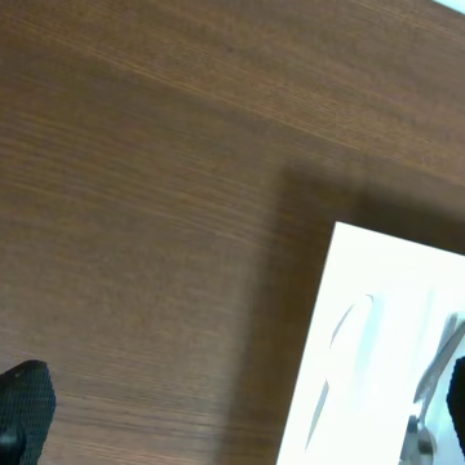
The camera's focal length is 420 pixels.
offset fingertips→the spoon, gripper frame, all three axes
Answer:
Right 14.4 centimetres, then down 25.9 centimetres, then forward 18.0 centimetres.
